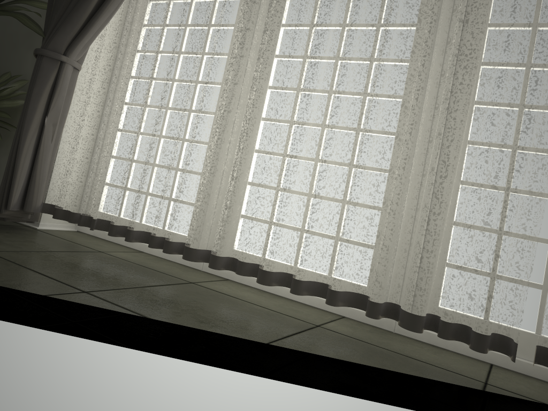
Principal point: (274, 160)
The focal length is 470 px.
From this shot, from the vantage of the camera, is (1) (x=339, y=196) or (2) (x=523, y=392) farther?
(1) (x=339, y=196)

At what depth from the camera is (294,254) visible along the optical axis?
1.92 meters

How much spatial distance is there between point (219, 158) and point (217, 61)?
1.51ft

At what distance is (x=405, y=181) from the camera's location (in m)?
1.69

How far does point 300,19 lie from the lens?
204 centimetres

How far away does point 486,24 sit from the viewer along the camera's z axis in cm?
165

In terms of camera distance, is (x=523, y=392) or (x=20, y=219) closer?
(x=523, y=392)

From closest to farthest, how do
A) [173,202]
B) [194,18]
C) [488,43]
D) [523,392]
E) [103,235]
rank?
[523,392] → [488,43] → [173,202] → [194,18] → [103,235]

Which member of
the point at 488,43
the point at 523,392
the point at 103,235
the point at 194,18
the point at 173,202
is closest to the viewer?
the point at 523,392

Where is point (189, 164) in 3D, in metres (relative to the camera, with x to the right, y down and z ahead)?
(-0.39, 0.01, 2.15)

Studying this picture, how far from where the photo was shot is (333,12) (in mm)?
1950

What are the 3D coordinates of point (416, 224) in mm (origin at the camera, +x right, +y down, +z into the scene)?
(518, 231, 1717)

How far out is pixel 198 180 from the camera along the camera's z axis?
2.20 m

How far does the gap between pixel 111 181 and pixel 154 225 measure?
40cm

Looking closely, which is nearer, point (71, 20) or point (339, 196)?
point (339, 196)

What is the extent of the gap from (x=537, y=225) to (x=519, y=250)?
10 centimetres

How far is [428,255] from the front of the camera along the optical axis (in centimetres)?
159

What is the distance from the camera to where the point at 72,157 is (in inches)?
99.7

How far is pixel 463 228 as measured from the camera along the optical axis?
62.4 inches

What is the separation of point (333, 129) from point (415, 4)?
0.59m

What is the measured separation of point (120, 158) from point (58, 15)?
2.62 ft

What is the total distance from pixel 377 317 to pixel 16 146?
1897mm

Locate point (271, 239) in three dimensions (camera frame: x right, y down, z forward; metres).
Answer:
(-0.01, 0.31, 1.87)
